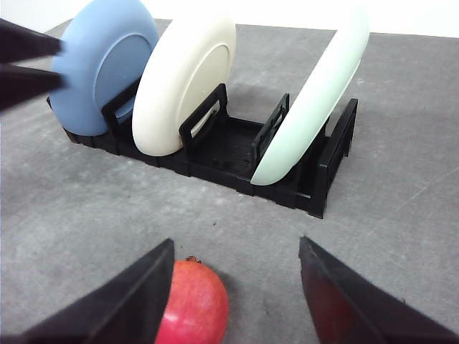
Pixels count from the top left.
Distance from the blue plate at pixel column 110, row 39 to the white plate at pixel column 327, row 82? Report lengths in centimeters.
Roughly 25.9 centimeters.
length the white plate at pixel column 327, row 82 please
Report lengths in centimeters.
Estimated 16.5 centimeters.
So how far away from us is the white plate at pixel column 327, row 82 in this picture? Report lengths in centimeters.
24.3 centimeters.
